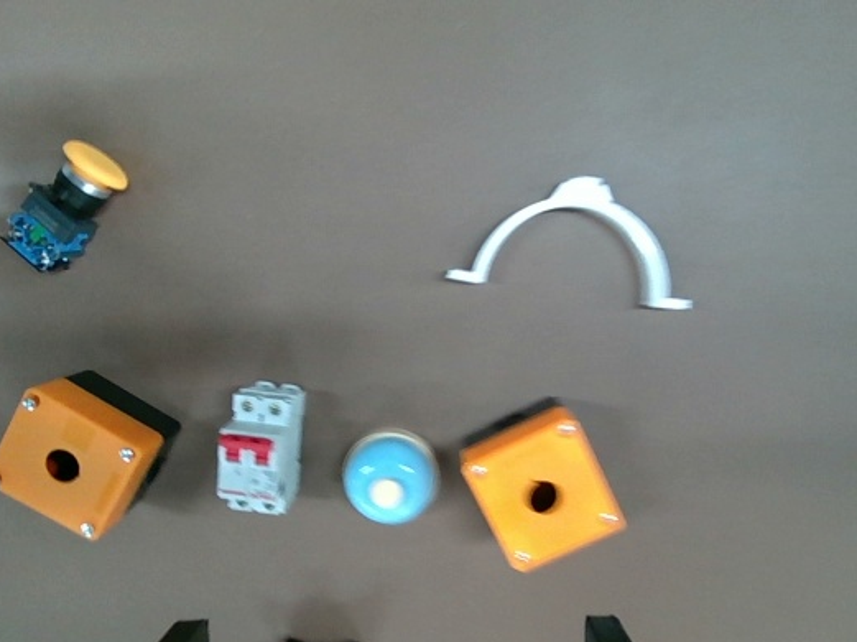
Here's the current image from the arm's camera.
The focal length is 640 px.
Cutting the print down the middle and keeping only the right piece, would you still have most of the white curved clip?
yes
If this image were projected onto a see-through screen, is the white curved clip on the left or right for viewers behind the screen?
left
